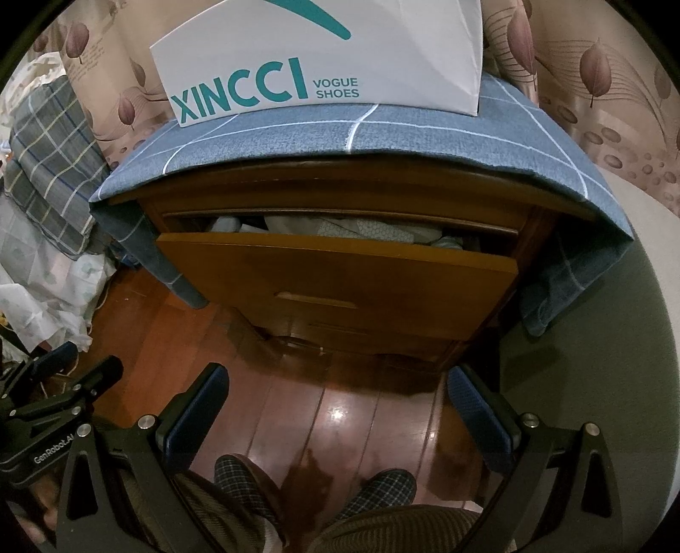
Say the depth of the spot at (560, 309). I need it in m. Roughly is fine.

About 0.17 meters.

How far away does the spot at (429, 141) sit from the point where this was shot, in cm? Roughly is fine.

About 10 centimeters.

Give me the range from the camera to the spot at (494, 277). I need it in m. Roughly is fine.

About 0.19 meters.

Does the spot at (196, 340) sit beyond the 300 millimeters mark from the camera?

Yes.

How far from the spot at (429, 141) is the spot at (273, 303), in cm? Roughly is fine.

About 27 centimeters.

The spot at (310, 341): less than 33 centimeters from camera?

No.

